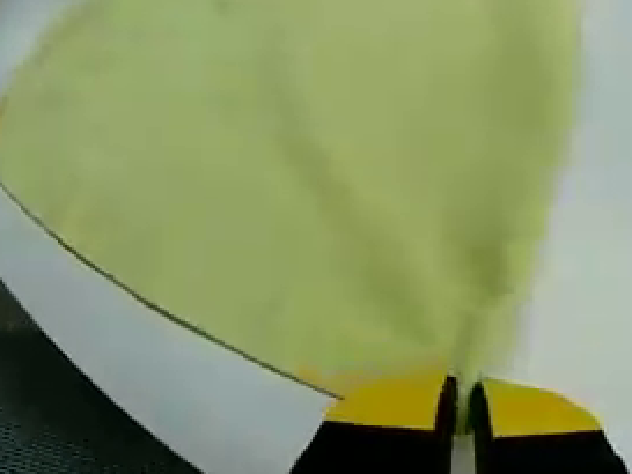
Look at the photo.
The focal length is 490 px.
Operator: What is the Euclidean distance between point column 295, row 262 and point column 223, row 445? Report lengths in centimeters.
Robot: That's roughly 6.5 cm.
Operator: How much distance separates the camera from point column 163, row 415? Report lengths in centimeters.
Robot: Estimated at 15.9 cm.
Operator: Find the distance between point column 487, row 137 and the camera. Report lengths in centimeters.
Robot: Point column 487, row 137 sits about 14.9 cm away.
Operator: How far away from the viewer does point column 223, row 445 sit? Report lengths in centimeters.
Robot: It's about 14.7 cm away.
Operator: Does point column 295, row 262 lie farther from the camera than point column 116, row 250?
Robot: No.
